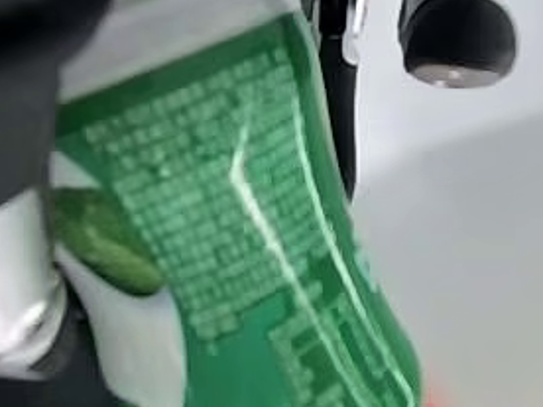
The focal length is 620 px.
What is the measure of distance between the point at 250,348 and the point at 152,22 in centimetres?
5.6

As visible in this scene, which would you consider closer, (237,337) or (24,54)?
(24,54)

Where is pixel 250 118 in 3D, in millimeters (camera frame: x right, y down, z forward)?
(-3, -13, 92)

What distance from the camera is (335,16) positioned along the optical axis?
0.151 m

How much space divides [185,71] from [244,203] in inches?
0.87

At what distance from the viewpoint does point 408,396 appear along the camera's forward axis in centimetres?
11.8

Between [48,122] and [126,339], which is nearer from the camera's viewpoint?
[48,122]

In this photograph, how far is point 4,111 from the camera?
0.060 meters

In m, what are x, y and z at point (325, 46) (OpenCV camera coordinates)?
(0.014, -0.040, 0.153)

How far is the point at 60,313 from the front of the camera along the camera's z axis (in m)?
0.091

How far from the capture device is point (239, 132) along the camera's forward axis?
0.092m

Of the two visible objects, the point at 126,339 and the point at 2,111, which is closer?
the point at 2,111

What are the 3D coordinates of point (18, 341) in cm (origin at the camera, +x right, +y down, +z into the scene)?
(-3.4, 1.8, 8.7)

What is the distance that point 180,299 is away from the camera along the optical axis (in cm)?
10.2

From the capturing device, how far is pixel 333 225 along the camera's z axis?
0.104 metres

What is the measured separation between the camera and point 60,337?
9.3cm

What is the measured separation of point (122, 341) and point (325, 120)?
5.0cm

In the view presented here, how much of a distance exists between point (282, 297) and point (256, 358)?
12mm

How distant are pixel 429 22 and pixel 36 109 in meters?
0.084

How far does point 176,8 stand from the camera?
0.284 feet
